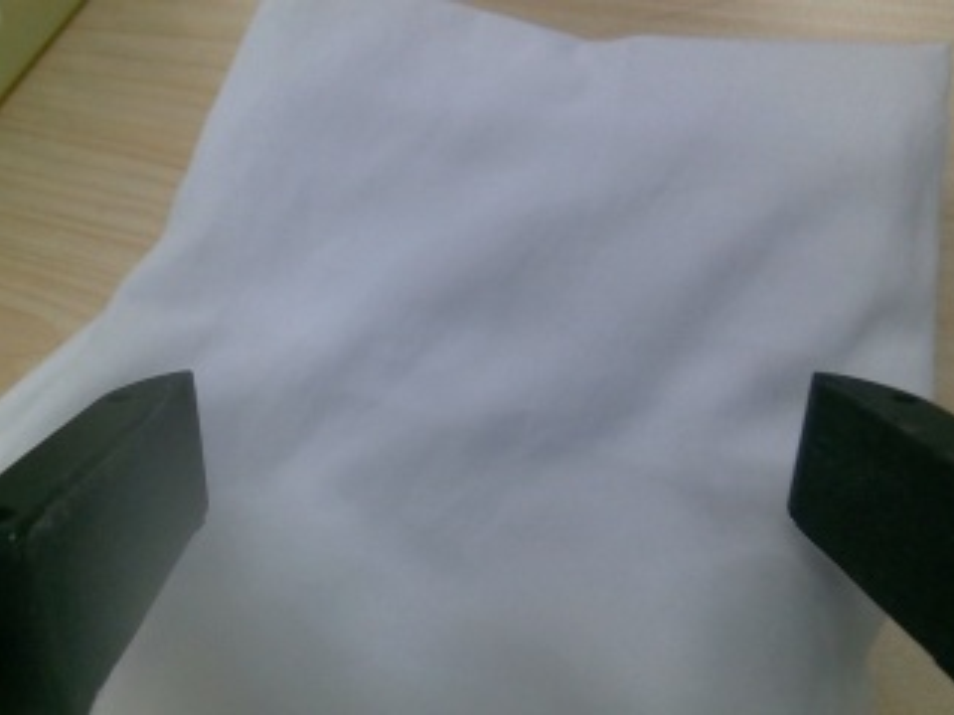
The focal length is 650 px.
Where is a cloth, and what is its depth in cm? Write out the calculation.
Position in the image: (523, 296)
Opposite edges: (49, 357), (931, 357)
Size in the image = 931 − 49 = 882 px
True size ≈ 17.7 cm
Distance from the camera = focal length × true size / size in the image = 650 × 17.7 / 882 = 13.0 cm
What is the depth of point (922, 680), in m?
0.112
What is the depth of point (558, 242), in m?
0.134
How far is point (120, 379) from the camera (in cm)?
13.0
